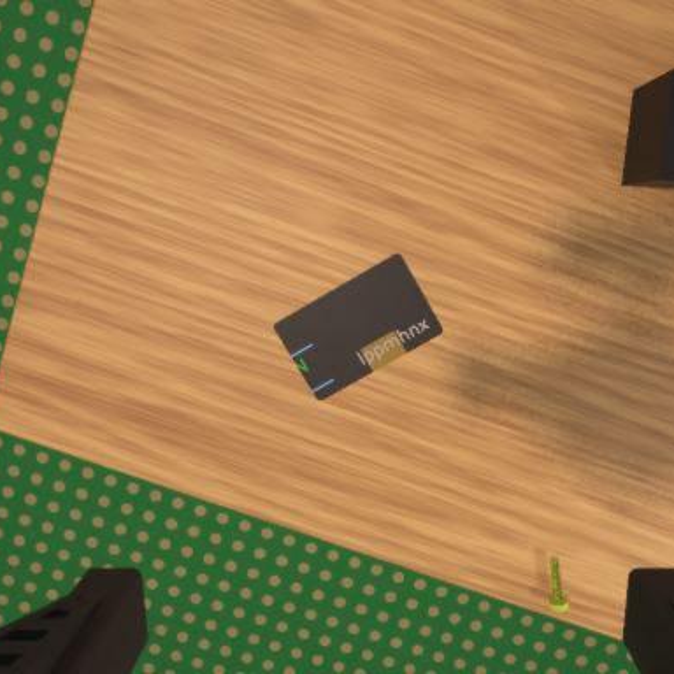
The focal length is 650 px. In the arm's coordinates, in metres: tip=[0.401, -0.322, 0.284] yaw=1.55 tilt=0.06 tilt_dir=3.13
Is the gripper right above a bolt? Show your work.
Bolt: at (557, 597)
Where the gripper would land: (382, 319)
Error right in the image ≈ 0.108 m
Error up in the image ≈ -0.174 m
Image right, in the arm's axes = (cos(yaw), sin(yaw)) = (cos(1.55), sin(1.55)) = (0.021, 1.000)
Image up, in the arm's axes = (-sin(yaw), cos(yaw)) = (-1.000, 0.021)
Move = error right · image right + error up · image up = 0.108 · (0.021, 1.000) + (-0.174) · (-1.000, 0.021) = (0.176, 0.104) m
Target = tip + move = (0.401, -0.322) + (0.176, 0.104) = (0.577, -0.218) m
Length of the move = √(0.176² + 0.104²) = 0.204 m
Lined up (within 0.02 m)? 0.204 ≥ 0.02, so no
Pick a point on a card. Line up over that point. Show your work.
Card: at (358, 327)
Where the gripper would land: (382, 319)
Error right in the image ≈ -0.014 m
Error up in the image ≈ -0.005 m
Image right, in the arm's axes = (cos(yaw), sin(yaw)) = (cos(1.55), sin(1.55)) = (0.021, 1.000)
Image up, in the arm's axes = (-sin(yaw), cos(yaw)) = (-1.000, 0.021)
Move = error right · image right + error up · image up = -0.014 · (0.021, 1.000) + (-0.005) · (-1.000, 0.021) = (0.005, -0.014) m
Target = tip + move = (0.401, -0.322) + (0.005, -0.014) = (0.406, -0.336) m
Length of the move = √(0.005² + (-0.014)²) = 0.015 m
Lined up already (within 0.02 m)? 0.015 < 0.02, so yes
